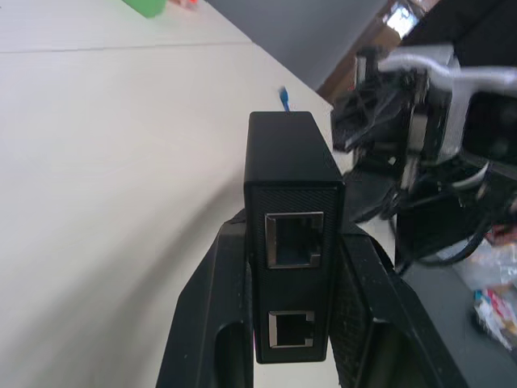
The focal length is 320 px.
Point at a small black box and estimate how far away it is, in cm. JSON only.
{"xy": [293, 183], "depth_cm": 6.6}
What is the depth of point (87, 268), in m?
0.170
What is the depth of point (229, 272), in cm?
6.6
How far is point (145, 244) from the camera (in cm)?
19.9
